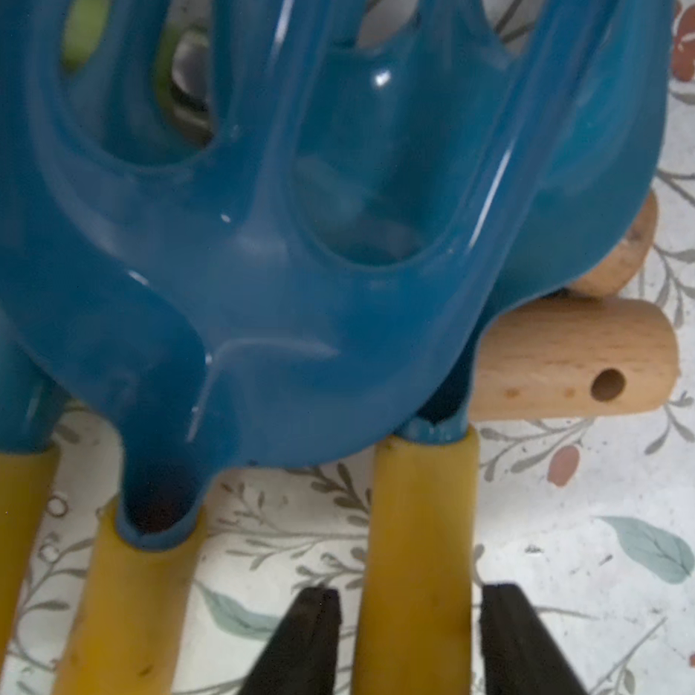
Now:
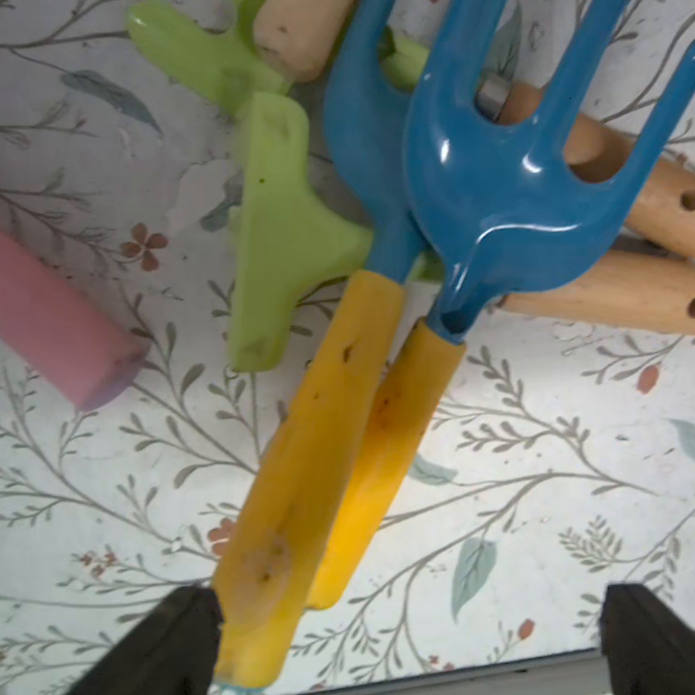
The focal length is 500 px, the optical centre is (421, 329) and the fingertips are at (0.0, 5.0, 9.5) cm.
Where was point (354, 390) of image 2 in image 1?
out of view
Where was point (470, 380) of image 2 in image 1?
[295, 499]
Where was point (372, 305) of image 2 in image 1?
out of view
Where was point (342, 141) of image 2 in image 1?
out of view
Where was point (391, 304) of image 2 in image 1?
[5, 496]
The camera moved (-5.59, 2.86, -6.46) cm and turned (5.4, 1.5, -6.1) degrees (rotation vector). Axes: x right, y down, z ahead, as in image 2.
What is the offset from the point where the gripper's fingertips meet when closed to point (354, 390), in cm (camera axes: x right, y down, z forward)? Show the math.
Match in image 1: out of view, so can't triangulate
Estimated depth ≈ 12.8 cm
Right of the camera = (x - centre x) * depth / focal length = (354 - 421) * 12.8 / 500 = -1.7 cm
Down from the camera = (y - centre y) * depth / focal length = (390 - 329) * 12.8 / 500 = 1.6 cm
From the fingertips = (right, down, depth) - fingertips = (-1.7, 1.6, 12.8) - (0.0, 5.0, 9.5) = (-1.7, -3.4, 3.3) cm
If I closed now, would that point be between the fingertips? no
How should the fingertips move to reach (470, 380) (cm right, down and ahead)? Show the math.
Match in image 1: (295, 499)
Lens distortion: small
With the camera's turn undone = (295, 499) rotated by (-5.4, -1.5, 6.1) degrees = (255, 539)
Parallax in x = 255 - 470 = -215 px
Pixels from centre = 255 - 421 = -166 px
Depth = (focal length * move right - pixels from centre * move ahead) / parallax = (500 * (-5.59) - (-166) * (-6.46)) / (-215) = (-2795 - 1072.36) / (-215) = -3867.36 / (-215) = 18.0 cm
Right of the camera = (x - centre x) * depth / focal length = (470 - 421) * 18.0 / 500 = 1.8 cm
Down from the camera = (y - centre y) * depth / focal length = (380 - 329) * 18.0 / 500 = 1.8 cm
From the fingertips = (right, down, depth) - fingertips = (1.8, 1.8, 18.0) - (0.0, 5.0, 9.5) = (1.8, -3.2, 8.5) cm
If I closed now, would that point be between the fingertips? no
